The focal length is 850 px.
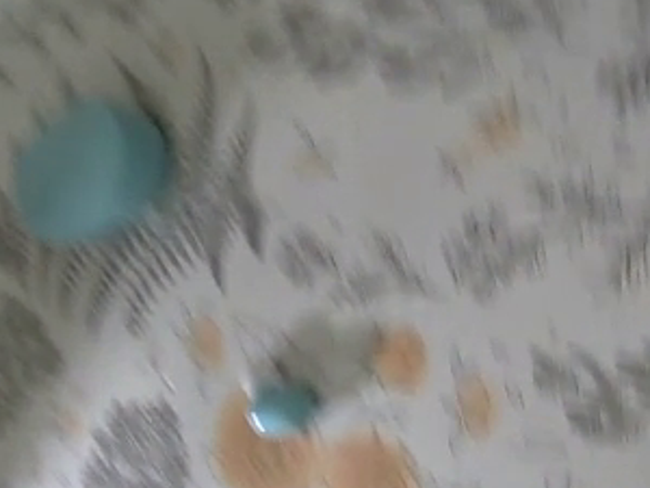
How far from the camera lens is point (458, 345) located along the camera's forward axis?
22.9 centimetres

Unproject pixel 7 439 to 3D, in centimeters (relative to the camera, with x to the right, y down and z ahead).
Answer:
(-12.9, 8.0, 34.5)

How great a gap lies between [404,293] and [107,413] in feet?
0.437

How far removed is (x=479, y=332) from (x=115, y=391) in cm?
14.6

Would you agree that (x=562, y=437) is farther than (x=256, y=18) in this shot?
No

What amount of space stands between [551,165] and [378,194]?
53mm

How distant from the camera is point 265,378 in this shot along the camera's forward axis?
267 millimetres

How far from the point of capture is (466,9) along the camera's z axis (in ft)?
0.764

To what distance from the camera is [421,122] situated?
9.44 inches

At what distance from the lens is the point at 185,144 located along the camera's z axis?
0.293 meters

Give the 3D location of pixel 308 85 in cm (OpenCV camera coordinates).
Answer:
(-0.5, -4.8, 26.3)

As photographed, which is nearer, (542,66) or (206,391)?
(542,66)

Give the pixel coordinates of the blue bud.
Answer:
(284, 408)

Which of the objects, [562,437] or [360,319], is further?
[360,319]

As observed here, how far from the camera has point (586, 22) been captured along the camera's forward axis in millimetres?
213

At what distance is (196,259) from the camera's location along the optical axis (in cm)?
28.8

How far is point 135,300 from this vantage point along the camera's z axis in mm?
304

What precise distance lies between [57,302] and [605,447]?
0.215 m
